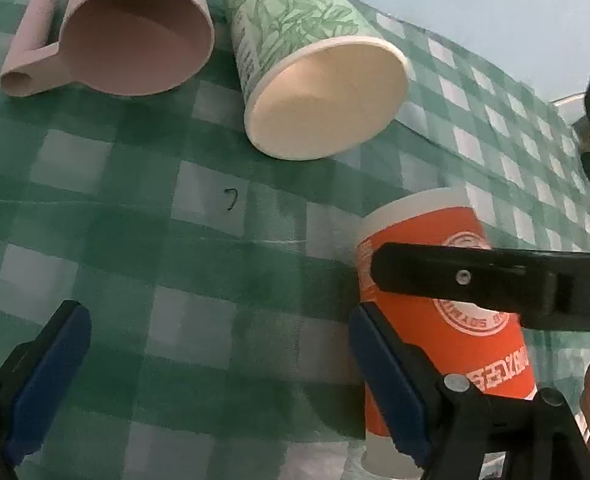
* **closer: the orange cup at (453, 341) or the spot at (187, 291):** The orange cup at (453, 341)
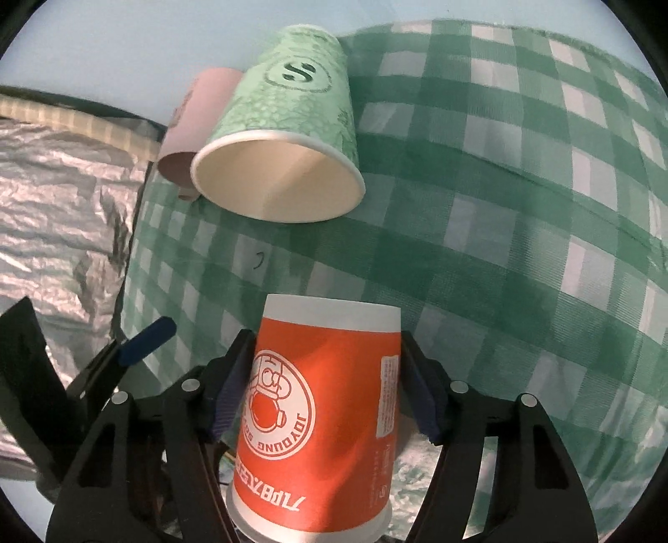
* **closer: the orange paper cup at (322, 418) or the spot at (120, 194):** The orange paper cup at (322, 418)
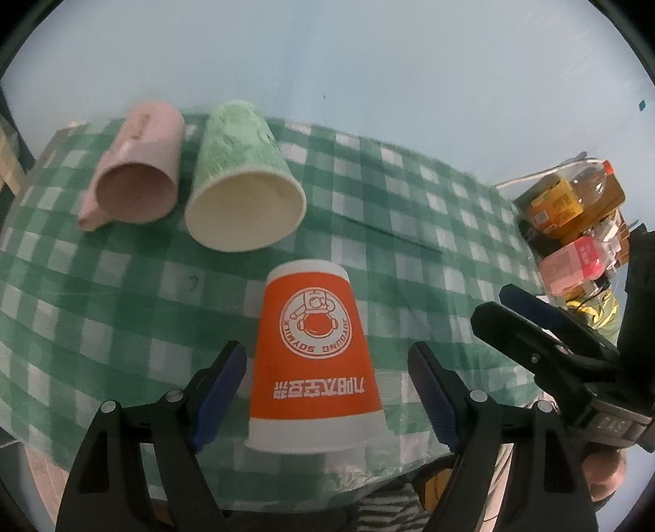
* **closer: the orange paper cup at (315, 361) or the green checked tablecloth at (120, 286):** The orange paper cup
